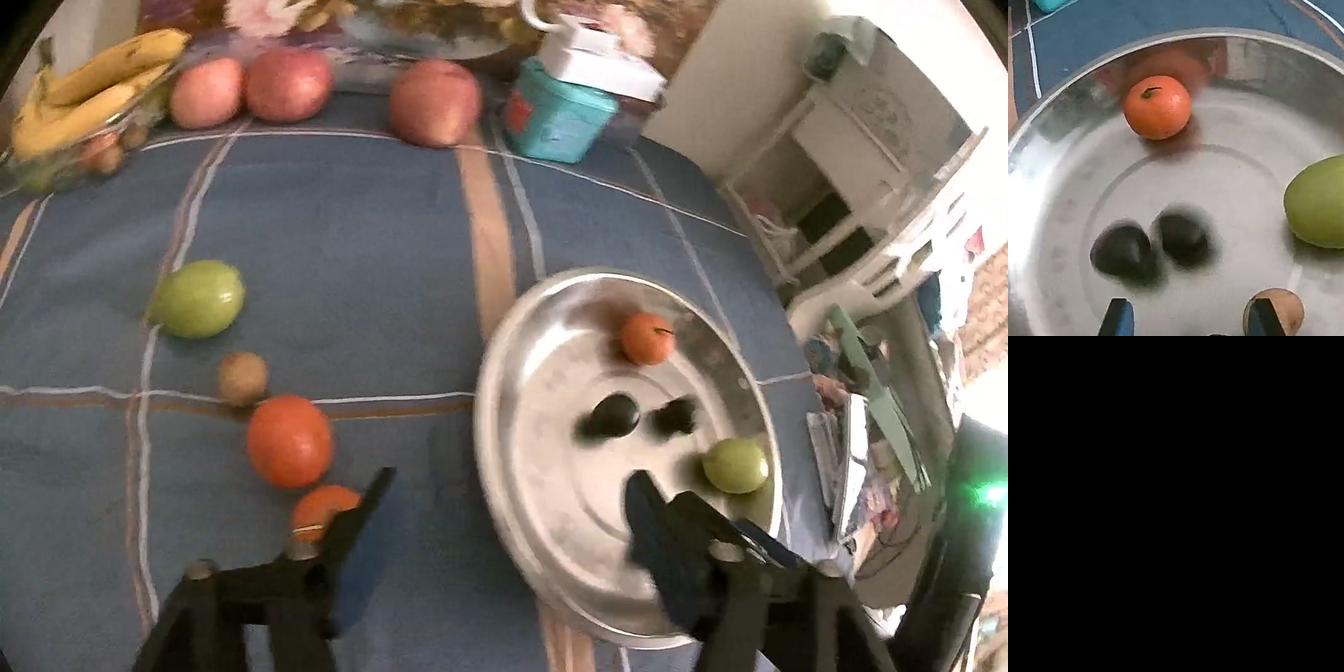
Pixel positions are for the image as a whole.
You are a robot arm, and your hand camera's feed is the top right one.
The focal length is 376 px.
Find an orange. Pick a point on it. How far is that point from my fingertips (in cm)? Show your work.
Where the fingertips would meet: at (1191, 316), depth: about 12.9 cm
Orange: at (1159, 106), depth: about 18.6 cm
Forward = object depth - fingertip depth = 18.6 - 12.9 = 5.7 cm
Right of the fingertips: about -1.6 cm
Down from the fingertips: about -9.1 cm
Distance = sqrt(forward^2 + right^2 + down^2) = sqrt(5.7^2 + (-1.6)^2 + (-9.1)^2) = 10.9 cm
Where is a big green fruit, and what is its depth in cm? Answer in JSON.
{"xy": [1342, 199], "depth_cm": 13.7}
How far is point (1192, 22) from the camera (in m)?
0.240
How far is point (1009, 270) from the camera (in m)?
0.185
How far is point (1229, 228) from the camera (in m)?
0.179
